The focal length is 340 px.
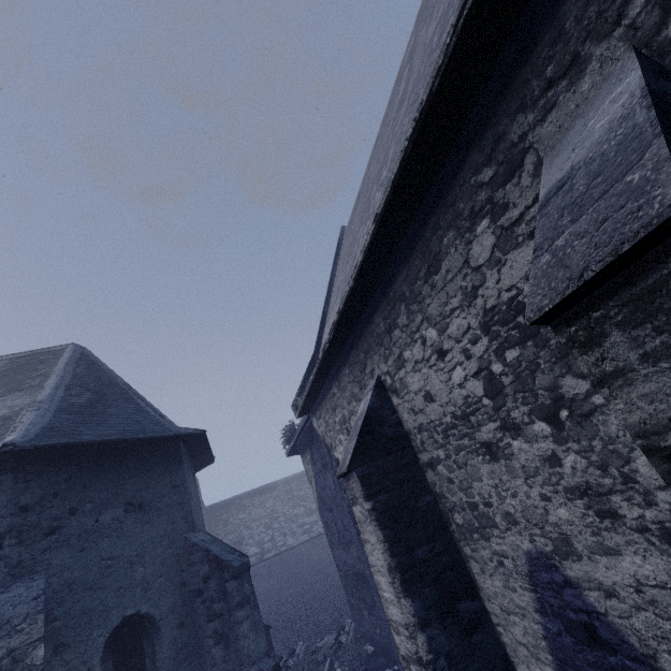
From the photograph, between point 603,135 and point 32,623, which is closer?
point 603,135

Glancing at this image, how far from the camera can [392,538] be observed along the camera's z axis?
4.34 metres

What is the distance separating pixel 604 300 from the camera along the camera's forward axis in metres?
1.34

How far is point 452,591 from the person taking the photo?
4213 mm

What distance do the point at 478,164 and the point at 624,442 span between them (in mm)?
2445

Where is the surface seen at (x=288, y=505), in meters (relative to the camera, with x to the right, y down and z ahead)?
(-4.67, 16.86, 34.05)

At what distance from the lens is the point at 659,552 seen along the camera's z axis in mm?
2327

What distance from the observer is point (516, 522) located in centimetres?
345

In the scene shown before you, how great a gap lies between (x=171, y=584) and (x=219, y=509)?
102ft

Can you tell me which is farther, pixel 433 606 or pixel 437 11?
pixel 437 11

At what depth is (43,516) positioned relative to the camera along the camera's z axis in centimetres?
617

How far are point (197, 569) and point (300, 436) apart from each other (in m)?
7.11

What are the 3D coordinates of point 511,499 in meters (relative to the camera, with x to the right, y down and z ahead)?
(1.77, 1.65, 3.45)

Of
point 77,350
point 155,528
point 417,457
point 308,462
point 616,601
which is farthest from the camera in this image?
point 308,462

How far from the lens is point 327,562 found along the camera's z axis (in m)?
29.5

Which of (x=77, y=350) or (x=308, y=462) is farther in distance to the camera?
(x=308, y=462)

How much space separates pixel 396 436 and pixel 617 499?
2.77 metres

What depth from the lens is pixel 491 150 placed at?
2.87m

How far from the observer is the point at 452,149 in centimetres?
323

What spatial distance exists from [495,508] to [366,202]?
7.06 m

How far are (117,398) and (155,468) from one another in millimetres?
2395

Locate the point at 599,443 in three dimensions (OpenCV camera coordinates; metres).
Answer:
(1.96, 0.80, 2.55)

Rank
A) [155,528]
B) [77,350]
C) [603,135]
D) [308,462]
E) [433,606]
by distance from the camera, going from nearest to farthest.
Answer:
[603,135], [433,606], [155,528], [77,350], [308,462]
